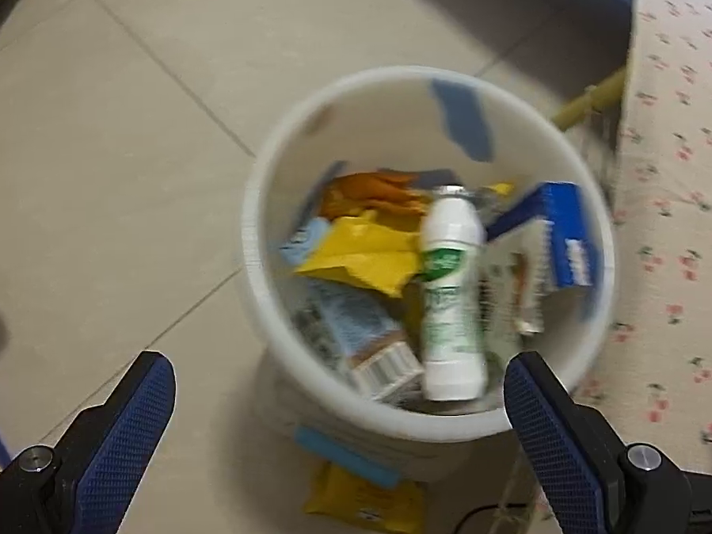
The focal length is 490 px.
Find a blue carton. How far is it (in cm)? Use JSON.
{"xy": [568, 233], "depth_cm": 22.4}
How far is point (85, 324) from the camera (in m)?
0.480
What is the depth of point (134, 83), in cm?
61.1
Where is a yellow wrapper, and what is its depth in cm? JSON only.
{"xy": [358, 257], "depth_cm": 25.4}
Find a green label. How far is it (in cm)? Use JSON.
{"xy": [451, 296], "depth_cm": 24.1}
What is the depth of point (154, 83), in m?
0.613
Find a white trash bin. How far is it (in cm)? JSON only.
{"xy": [271, 169], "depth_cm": 21.5}
